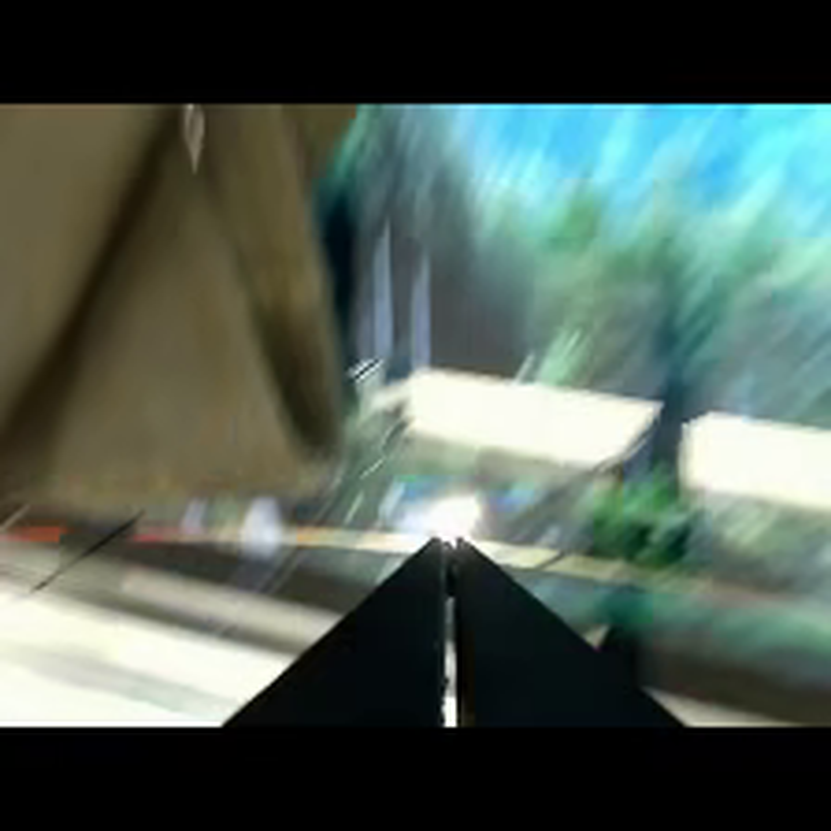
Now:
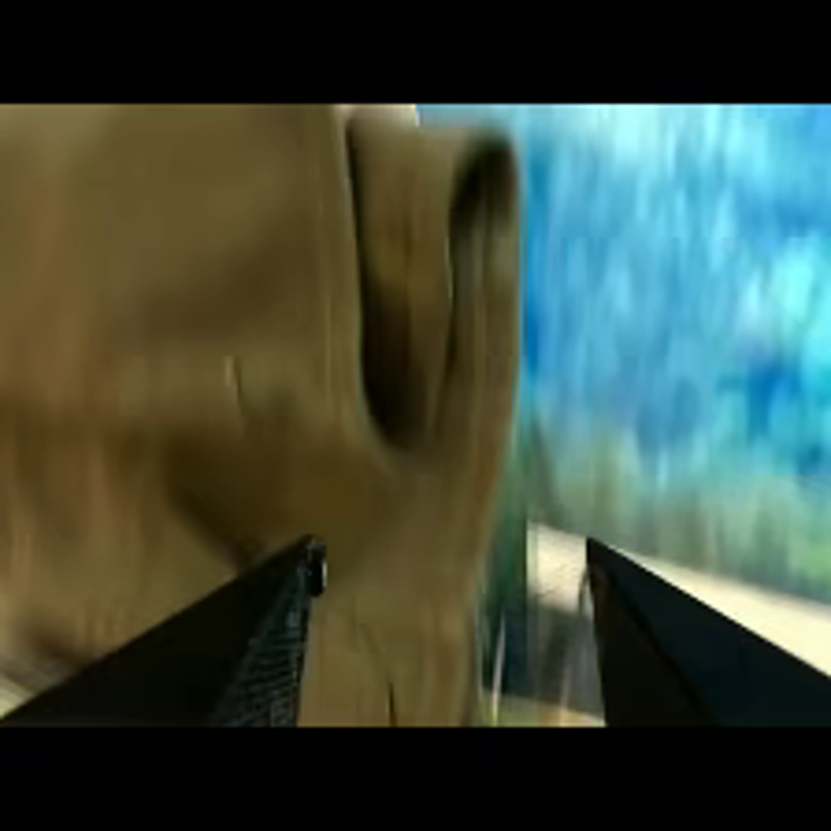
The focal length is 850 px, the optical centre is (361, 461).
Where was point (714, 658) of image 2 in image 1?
on the gripper
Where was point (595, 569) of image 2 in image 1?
on the gripper
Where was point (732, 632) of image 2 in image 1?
on the gripper
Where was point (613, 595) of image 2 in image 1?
on the gripper
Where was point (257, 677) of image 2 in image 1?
on the gripper
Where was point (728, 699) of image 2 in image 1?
on the gripper
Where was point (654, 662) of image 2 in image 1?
on the gripper
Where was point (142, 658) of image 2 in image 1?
on the gripper
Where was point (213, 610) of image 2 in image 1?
on the gripper
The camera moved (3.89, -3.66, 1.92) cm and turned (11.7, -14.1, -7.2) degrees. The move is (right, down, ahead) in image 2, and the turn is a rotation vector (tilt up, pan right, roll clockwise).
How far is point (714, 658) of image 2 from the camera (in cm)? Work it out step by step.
Same point in image 1: it moves with the camera, so can't triangulate
Depth by eye ≈ 11.4 cm
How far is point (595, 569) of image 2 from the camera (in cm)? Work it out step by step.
Same point in image 1: it moves with the camera, so can't triangulate
Depth by eye ≈ 15.4 cm
